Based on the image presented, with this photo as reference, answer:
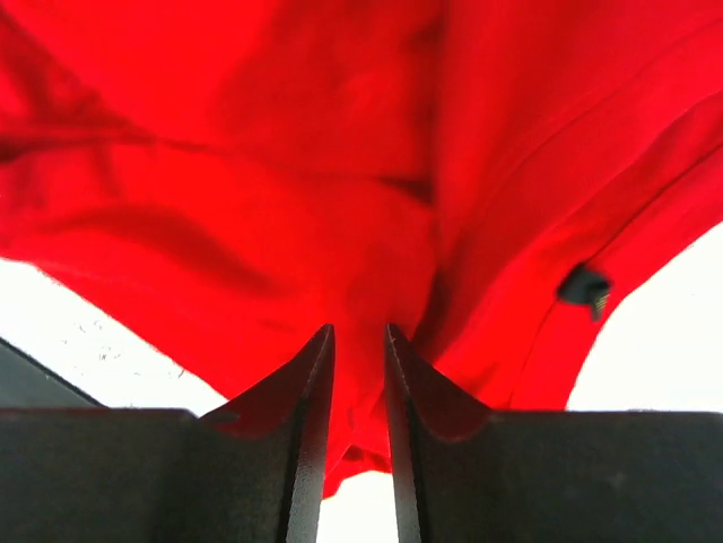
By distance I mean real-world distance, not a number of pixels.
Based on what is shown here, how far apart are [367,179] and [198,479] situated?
0.109 metres

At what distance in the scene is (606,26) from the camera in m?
0.095

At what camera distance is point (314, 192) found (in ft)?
0.477

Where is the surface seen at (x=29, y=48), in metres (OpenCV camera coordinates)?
(-0.101, -0.069, 0.134)

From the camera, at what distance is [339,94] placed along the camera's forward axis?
0.120 metres

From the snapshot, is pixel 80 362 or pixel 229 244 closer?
pixel 229 244

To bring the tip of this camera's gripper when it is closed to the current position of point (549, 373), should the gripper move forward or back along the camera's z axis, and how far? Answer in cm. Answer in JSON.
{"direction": "forward", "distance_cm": 3.1}

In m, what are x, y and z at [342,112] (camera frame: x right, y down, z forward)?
(-0.005, -0.046, 0.123)

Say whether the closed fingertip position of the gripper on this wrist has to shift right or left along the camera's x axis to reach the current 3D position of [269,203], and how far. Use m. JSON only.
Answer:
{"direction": "left", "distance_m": 0.030}

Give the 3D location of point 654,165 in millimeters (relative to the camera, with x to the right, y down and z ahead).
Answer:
(81, -31, 122)

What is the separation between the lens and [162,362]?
0.784 feet

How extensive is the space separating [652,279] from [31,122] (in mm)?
215

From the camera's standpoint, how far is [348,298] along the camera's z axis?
0.541 ft

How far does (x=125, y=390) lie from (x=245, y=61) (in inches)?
8.87

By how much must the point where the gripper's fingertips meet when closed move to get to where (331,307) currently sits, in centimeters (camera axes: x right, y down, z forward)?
(-1.0, -0.8, 2.0)

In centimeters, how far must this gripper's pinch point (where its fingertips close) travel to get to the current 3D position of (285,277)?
3.6

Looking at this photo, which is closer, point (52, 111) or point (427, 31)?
point (427, 31)

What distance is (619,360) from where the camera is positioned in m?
0.175

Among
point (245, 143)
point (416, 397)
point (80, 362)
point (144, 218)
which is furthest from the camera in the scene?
point (80, 362)

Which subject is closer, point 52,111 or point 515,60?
point 515,60

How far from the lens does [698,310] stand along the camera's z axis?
0.153 m

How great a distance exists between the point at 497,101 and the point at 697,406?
16.1 cm

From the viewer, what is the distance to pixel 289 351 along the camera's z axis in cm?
19.2

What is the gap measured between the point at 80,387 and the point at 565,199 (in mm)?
293

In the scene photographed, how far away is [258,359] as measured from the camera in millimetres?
200

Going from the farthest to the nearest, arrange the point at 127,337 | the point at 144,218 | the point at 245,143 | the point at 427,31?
1. the point at 127,337
2. the point at 144,218
3. the point at 245,143
4. the point at 427,31

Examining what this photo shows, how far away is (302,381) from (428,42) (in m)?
0.088
